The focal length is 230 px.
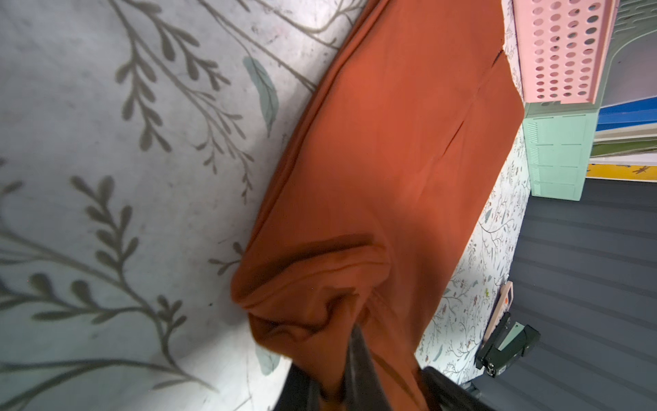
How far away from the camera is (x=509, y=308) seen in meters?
0.537

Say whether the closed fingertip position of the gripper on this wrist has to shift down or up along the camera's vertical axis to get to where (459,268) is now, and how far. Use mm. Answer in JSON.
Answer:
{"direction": "down", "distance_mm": 27}

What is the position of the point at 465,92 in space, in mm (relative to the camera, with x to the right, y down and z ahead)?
(111, -84, 185)

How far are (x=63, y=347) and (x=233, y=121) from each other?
3.15 inches

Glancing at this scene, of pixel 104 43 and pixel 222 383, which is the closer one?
pixel 104 43

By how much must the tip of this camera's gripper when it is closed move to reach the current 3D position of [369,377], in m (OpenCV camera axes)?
(0.012, -0.004, -0.030)

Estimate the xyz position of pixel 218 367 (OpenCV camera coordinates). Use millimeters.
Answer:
(-46, 64, 96)

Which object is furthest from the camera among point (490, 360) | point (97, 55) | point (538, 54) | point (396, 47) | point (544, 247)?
point (544, 247)

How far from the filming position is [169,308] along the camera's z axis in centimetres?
8.1

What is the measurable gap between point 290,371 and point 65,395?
65 millimetres

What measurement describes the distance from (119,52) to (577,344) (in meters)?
0.791

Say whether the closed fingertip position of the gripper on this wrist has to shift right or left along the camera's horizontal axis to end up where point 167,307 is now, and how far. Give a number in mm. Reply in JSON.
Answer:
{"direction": "left", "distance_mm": 56}

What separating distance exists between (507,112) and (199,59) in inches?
12.46

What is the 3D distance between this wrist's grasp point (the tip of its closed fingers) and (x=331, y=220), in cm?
4.6

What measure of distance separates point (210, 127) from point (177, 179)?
20 mm

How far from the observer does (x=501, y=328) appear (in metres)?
0.478

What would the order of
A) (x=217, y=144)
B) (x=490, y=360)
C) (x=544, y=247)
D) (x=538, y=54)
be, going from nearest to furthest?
1. (x=217, y=144)
2. (x=538, y=54)
3. (x=490, y=360)
4. (x=544, y=247)

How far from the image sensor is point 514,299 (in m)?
0.575

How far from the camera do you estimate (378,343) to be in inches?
5.00

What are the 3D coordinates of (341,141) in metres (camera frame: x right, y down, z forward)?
(0.007, -0.029, 0.111)

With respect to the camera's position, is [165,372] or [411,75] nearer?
[165,372]

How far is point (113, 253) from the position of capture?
69mm

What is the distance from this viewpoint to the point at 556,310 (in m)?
0.524

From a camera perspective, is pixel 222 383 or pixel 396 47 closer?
pixel 222 383

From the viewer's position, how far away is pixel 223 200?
0.087 meters

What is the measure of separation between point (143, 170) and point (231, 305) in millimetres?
58

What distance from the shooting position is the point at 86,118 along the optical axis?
61 mm
